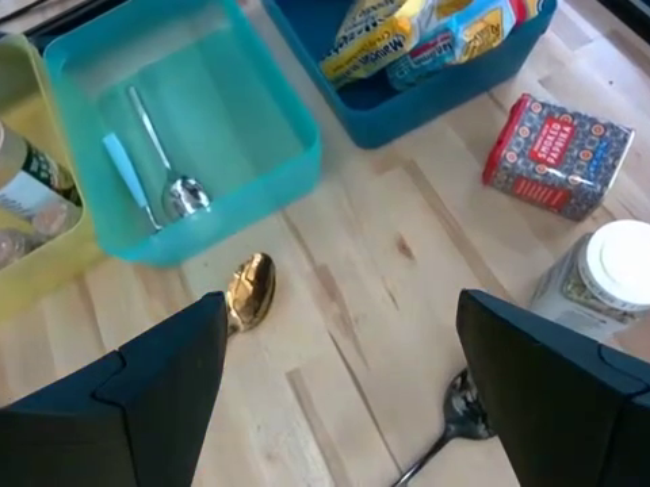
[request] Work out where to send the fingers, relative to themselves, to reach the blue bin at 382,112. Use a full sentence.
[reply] Expressed in the hand's own frame, the displacement to the blue bin at 382,112 is 44 mm to the right, 29 mm up and 254 mm forward.
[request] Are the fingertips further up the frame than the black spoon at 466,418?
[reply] Yes.
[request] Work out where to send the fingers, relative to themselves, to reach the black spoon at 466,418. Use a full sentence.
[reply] Expressed in the hand's own frame, the displacement to the black spoon at 466,418 is 93 mm to the right, 157 mm down and 136 mm forward.
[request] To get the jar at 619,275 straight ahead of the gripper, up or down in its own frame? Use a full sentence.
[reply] In the gripper's own frame, the vertical direction toward the jar at 619,275 is down.
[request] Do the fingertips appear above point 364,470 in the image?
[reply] Yes.
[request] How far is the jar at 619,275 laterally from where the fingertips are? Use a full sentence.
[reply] To be in line with the jar at 619,275, the fingertips should slide 142 mm to the right.
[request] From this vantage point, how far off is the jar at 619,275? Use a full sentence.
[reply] The camera is separated from the jar at 619,275 by 217 mm.
